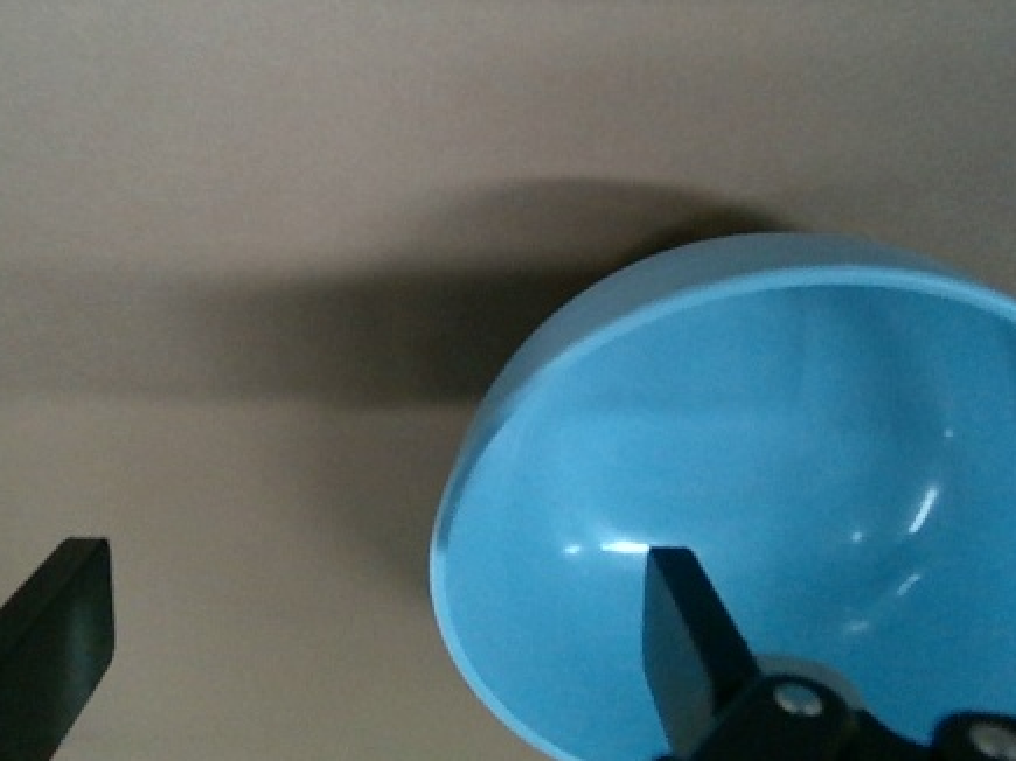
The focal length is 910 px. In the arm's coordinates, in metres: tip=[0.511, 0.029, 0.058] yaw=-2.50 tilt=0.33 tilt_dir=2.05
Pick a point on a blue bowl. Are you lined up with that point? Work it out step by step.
Blue bowl: at (909, 477)
Spot straight below the gripper: (409, 396)
Error right in the picture ~ 0.118 m
Error up in the picture ~ -0.012 m
Picture right, in the arm's axes = (cos(yaw), sin(yaw)) = (cos(-2.50), sin(-2.50)) = (-0.801, -0.598)
Picture up, in the arm's axes = (-sin(yaw), cos(yaw)) = (0.598, -0.801)
Move = error right * picture right + error up * picture up = 0.118 * (-0.801, -0.598) + (-0.012) * (0.598, -0.801) = (-0.102, -0.061) m
New position = tip + move = (0.511, 0.029) + (-0.102, -0.061) = (0.409, -0.032) m
Length of the move = sqrt((-0.102)**2 + (-0.061)**2) = 0.119 m
Lined up (within 0.02 m)? 0.119 >= 0.02, so no
